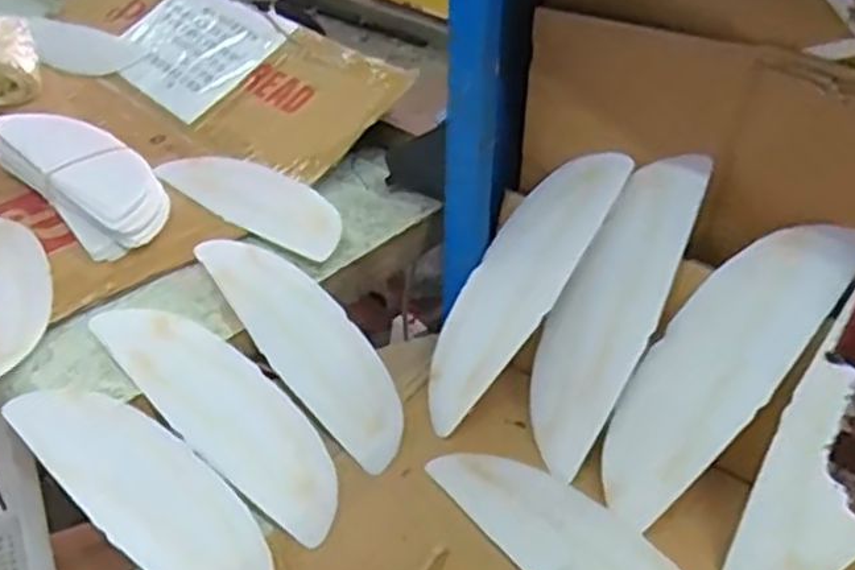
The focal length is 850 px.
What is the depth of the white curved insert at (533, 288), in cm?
58.5
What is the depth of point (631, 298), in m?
0.547
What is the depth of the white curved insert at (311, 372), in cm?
61.4
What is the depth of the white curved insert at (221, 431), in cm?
58.3
